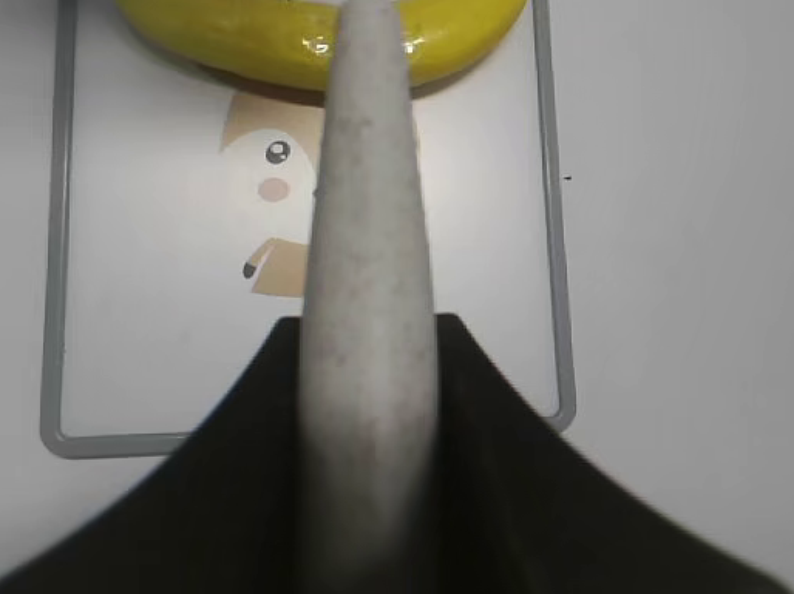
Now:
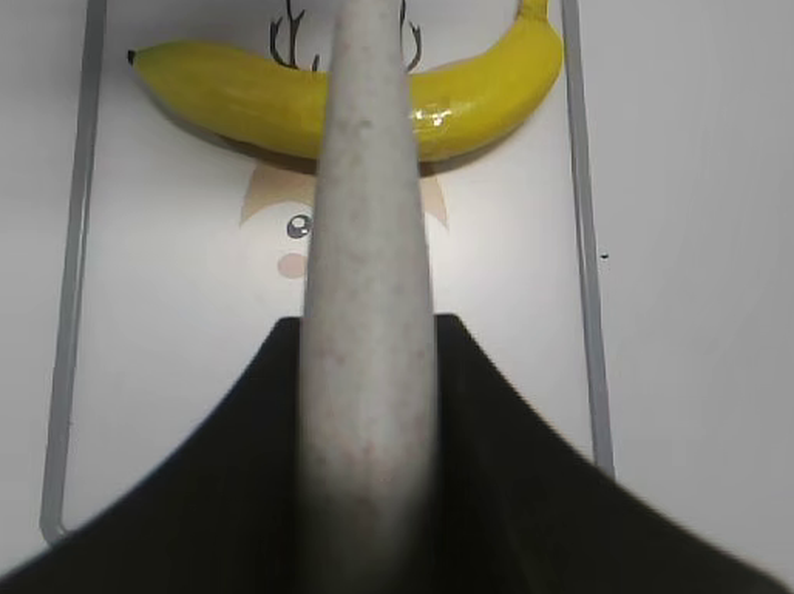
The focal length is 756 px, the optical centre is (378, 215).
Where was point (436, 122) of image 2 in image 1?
[409, 49]
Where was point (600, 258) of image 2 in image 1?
[563, 179]
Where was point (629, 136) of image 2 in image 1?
[592, 63]
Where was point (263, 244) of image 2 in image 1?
[243, 170]
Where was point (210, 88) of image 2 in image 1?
[188, 16]
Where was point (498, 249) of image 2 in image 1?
[467, 172]
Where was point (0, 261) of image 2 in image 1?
out of view
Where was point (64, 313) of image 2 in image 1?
[52, 238]
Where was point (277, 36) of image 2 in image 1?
out of view
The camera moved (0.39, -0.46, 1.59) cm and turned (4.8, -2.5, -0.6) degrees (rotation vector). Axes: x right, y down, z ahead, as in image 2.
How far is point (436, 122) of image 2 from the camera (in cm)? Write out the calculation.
Match in image 1: (409, 49)
Lens distortion: small
With the camera's turn undone = (409, 49) rotated by (-4.8, 2.5, 0.6) degrees = (443, 114)
Shift in y = 114 - 122 = -8 px, too small to triangulate
Estimated depth: about 30.8 cm
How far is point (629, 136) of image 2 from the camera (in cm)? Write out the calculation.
Match in image 1: (592, 63)
Lens distortion: small
With the camera's turn undone = (592, 63) rotated by (-4.8, 2.5, 0.6) degrees = (626, 129)
Shift in y = 129 - 136 = -7 px, too small to triangulate
Estimated depth: about 35.1 cm
